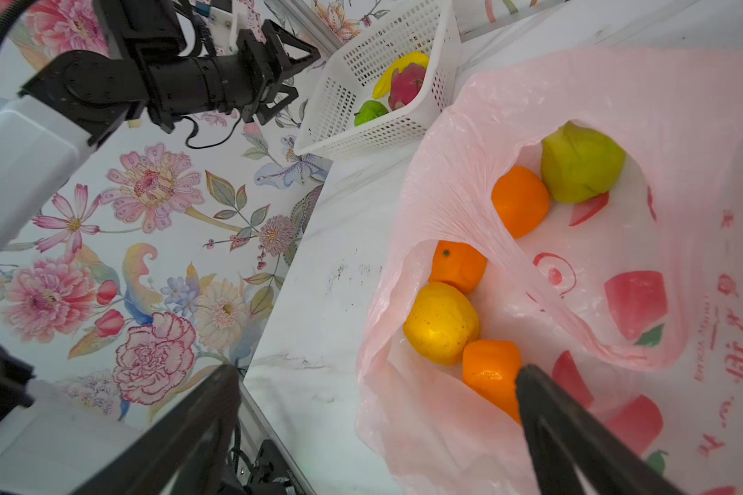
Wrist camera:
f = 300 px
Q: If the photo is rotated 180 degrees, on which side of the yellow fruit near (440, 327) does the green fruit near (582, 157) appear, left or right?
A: Left
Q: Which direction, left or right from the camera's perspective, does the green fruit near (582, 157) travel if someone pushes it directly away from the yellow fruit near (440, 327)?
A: Right
